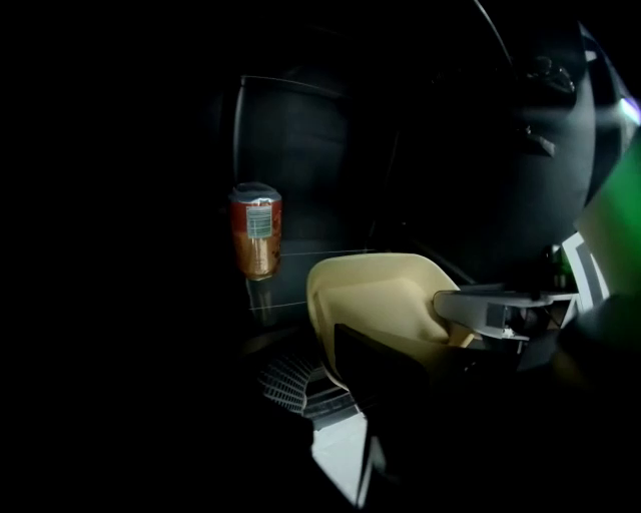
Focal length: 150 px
Can you tell if the beige plastic container near (x=376, y=301) is more than 0.082 meters away from the camera?
Answer: Yes.
Can you tell if the spot at (x=392, y=269) is more than 0.09 meters away from the camera?
Answer: Yes.
Can you tell if the spot at (x=404, y=290) is more than 0.3 meters away from the camera?
Answer: No.
Can you tell if the spot at (x=401, y=290) is more than 0.1 meters away from the camera?
Answer: Yes.
Can you tell if the spot at (x=416, y=295) is more than 0.2 meters away from the camera?
Answer: No.
